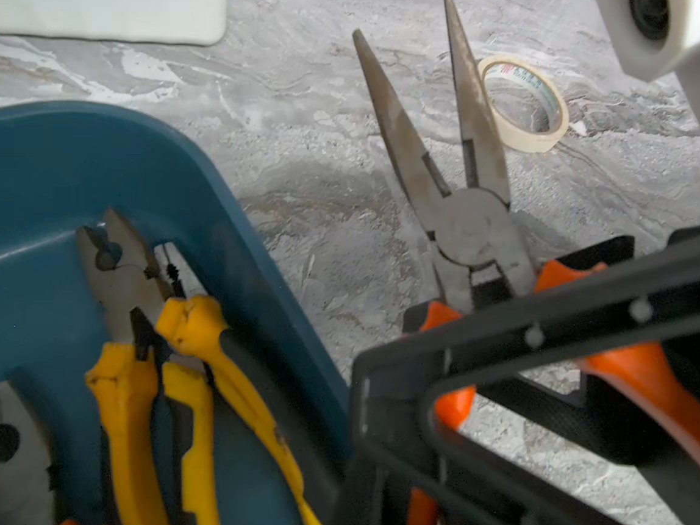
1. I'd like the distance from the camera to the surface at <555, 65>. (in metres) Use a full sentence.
The camera is separated from the surface at <555, 65> by 0.394 metres.
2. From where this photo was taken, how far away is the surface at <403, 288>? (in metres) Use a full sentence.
From where the picture was taken, the surface at <403, 288> is about 0.244 metres away.
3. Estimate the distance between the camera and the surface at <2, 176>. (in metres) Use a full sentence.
The estimated depth of the surface at <2, 176> from the camera is 0.183 metres.
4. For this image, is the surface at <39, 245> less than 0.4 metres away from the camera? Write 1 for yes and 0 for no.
1
